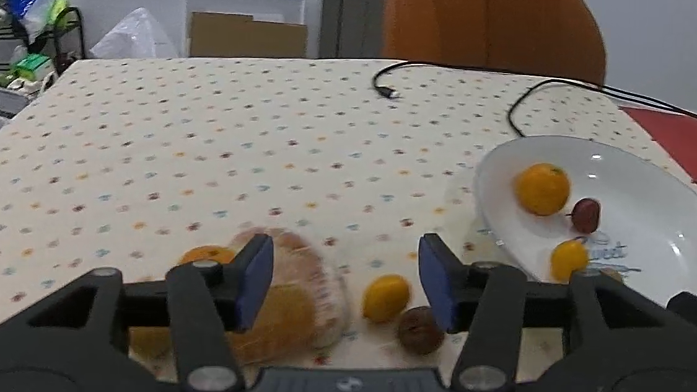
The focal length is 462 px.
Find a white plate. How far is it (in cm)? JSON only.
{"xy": [682, 236], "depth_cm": 28.2}
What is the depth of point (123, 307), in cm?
8.3
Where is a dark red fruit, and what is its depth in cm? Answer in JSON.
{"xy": [586, 213], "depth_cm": 29.6}
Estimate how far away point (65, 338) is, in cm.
6.1
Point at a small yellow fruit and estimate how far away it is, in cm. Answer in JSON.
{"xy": [386, 297], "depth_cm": 22.8}
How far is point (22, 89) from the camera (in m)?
1.336
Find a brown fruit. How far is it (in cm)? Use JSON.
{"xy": [420, 329], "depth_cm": 20.9}
